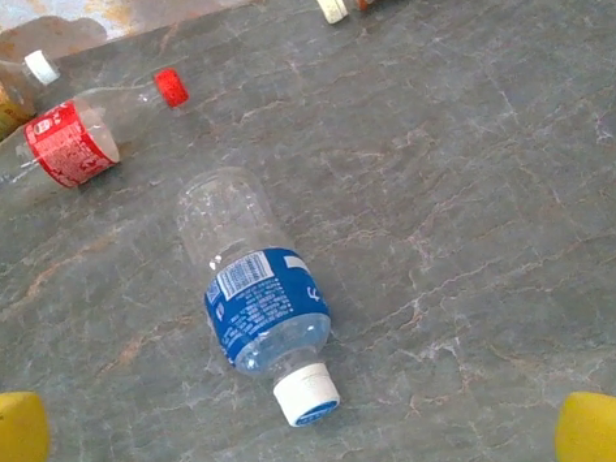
| the red cap seen at (173, 87) distance from lens | 41 cm. |
| farthest of the blue-label bottle seen at (265, 315) and the spot at pixel (21, 96) | The spot at pixel (21, 96). |
| point-to-point distance the blue-label bottle seen at (265, 315)–the spot at pixel (173, 255) | 14 cm. |
